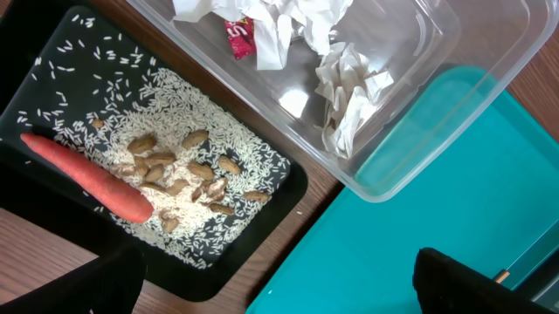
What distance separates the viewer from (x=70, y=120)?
0.859 ft

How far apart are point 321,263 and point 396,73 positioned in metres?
0.24

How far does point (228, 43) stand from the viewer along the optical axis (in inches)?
10.12

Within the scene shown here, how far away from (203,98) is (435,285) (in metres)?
0.24

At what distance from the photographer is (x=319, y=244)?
341 millimetres

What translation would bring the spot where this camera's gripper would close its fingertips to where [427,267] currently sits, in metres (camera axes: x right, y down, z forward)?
(0.047, 0.001, -0.007)

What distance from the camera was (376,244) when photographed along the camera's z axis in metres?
0.35

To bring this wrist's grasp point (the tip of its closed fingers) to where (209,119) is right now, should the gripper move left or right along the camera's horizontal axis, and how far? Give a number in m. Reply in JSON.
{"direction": "left", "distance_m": 0.069}

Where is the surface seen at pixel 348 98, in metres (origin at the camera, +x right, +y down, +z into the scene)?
(0.054, -0.047, 0.226)

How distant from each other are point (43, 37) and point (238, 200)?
0.23m

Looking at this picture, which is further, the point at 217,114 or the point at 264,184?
the point at 264,184

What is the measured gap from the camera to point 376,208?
336 mm

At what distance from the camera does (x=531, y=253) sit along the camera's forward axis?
1.254 ft

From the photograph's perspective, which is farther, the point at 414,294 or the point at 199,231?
the point at 414,294

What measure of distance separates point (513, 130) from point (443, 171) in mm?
94

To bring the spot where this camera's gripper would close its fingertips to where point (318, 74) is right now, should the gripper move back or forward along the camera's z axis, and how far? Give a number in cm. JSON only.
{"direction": "forward", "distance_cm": 15.1}

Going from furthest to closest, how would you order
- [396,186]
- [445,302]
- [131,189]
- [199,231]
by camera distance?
[199,231], [131,189], [396,186], [445,302]

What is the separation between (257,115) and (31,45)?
0.20 metres

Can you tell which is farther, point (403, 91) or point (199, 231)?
point (199, 231)

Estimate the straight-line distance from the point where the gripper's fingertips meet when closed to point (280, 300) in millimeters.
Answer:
303

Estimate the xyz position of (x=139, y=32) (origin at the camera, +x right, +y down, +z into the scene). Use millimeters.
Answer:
(-125, -111, 250)

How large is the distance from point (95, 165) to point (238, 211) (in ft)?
0.48

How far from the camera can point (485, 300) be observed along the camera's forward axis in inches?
2.51

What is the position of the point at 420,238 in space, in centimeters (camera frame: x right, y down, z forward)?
(17.8, 10.3, 35.8)

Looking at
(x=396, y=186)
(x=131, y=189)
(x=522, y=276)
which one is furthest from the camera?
(x=522, y=276)

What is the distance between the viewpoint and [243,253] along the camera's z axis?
0.31m

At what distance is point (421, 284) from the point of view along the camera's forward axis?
9.1 centimetres
